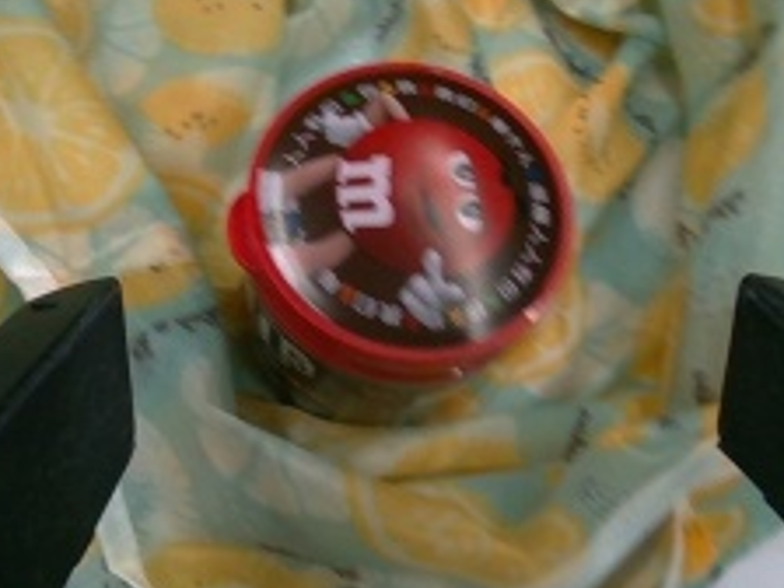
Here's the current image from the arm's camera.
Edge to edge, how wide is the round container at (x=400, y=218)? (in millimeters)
Probably around 65 mm.
